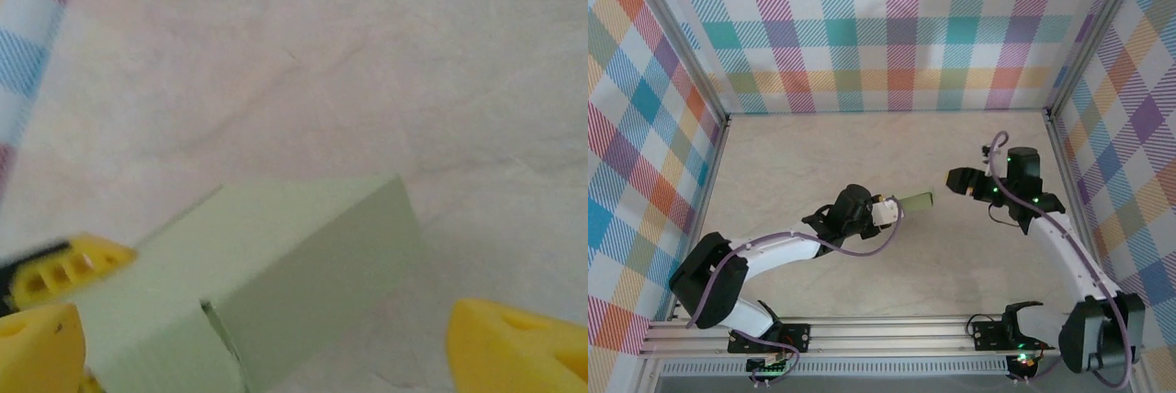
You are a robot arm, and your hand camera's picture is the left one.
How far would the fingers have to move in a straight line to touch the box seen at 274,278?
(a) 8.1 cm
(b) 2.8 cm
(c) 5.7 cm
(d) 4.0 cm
a
